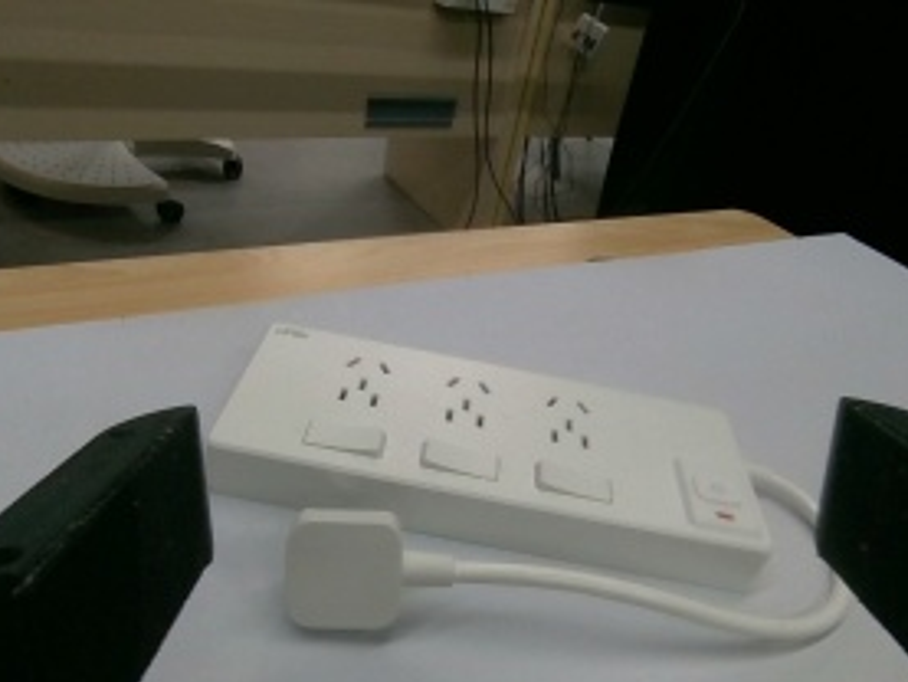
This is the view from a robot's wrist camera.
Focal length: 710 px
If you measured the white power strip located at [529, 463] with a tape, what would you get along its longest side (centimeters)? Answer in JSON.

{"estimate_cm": 20.9}

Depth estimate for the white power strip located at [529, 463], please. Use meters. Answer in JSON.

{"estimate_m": 0.276}

